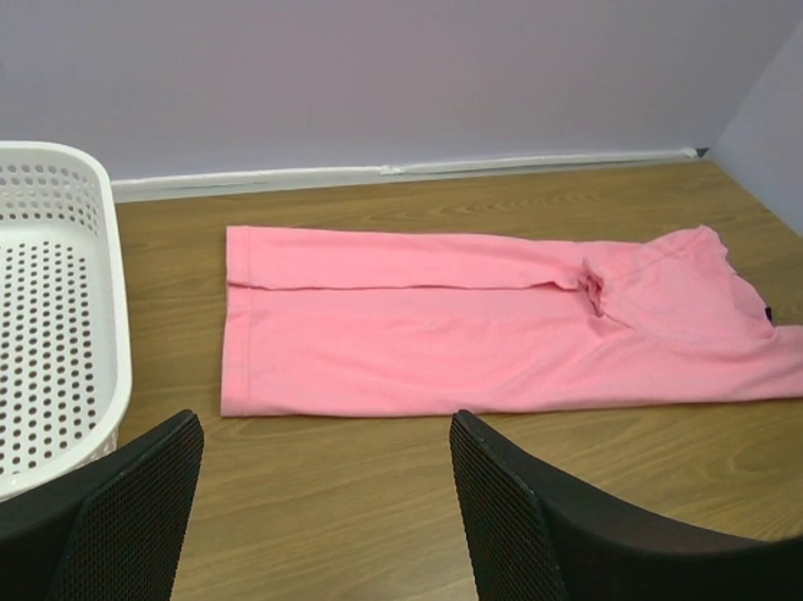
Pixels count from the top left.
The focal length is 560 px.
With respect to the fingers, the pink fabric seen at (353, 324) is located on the right.
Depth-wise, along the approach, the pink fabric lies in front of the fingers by 11.0 inches.
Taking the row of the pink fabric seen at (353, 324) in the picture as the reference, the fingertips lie below it.
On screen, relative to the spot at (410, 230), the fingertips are lower.
